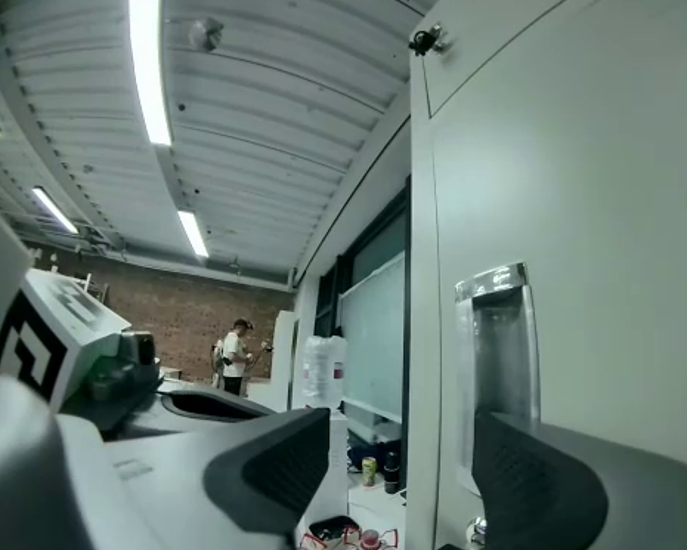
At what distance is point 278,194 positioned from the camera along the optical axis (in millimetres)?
2586

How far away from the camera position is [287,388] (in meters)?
3.398

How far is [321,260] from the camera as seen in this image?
350.4cm

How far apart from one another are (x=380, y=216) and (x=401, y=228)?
382 millimetres

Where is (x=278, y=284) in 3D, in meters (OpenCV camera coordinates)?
(-1.314, 0.179, 4.601)

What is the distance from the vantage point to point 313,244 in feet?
10.847

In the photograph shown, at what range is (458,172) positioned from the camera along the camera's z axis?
5.13 inches

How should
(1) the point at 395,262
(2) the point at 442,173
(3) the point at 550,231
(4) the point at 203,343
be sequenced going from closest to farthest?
(3) the point at 550,231 → (2) the point at 442,173 → (1) the point at 395,262 → (4) the point at 203,343

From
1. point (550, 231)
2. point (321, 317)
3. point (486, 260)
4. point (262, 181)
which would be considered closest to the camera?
point (550, 231)

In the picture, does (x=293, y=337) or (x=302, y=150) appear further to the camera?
(x=293, y=337)

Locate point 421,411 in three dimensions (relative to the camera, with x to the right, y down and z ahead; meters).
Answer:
(0.043, 0.081, 0.111)

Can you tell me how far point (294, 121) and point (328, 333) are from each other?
2.366 meters

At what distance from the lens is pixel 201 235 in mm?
3234

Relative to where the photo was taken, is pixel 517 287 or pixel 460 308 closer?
pixel 517 287

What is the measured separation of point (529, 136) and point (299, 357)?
3.633 metres

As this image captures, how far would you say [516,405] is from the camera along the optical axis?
6.0 centimetres

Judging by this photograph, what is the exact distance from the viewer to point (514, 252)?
3.16 inches

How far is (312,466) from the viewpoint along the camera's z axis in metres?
0.068

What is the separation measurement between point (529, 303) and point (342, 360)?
1374mm

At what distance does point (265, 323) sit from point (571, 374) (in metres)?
4.777

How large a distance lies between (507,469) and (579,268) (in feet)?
0.247

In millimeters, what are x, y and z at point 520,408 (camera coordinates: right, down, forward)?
(65, 51, 58)

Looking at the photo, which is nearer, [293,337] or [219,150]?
[219,150]
